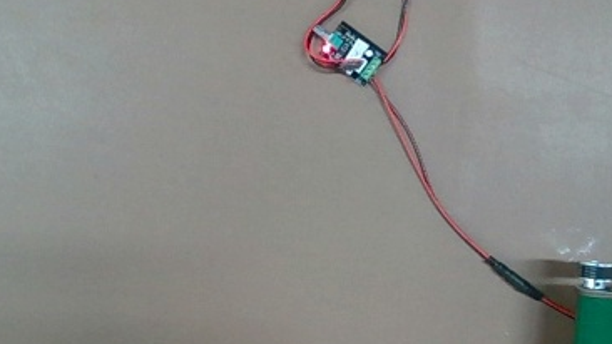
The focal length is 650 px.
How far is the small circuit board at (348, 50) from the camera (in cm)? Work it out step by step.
Real size: about 5.0 cm
Endpoints: (329, 36), (376, 71)
Size in pixels = sqrt((376 - 329)^2 + (71 - 36)^2) = 59 px
Distance from the camera = focal length * real size / size in pixels = 650 * 5.0 / 59 = 55.1 cm
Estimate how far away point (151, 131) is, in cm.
57.5
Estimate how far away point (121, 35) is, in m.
0.57
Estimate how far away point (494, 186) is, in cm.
57.7
